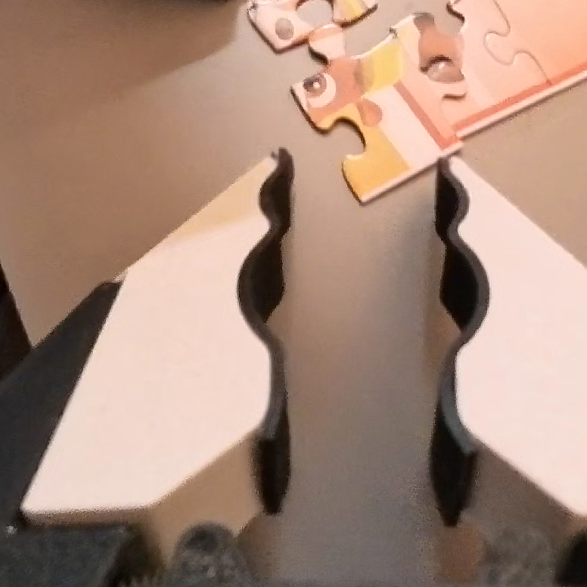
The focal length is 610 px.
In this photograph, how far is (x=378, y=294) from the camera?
155 mm

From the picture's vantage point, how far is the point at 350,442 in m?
0.151

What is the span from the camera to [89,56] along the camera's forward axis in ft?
0.546

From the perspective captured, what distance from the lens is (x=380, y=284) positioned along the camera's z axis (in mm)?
156

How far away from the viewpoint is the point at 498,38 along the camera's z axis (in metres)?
0.164

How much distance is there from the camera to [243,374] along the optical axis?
0.082 m

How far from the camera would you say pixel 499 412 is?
0.240 ft

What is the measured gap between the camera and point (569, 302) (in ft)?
0.284

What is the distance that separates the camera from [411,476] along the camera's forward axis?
14.9 cm
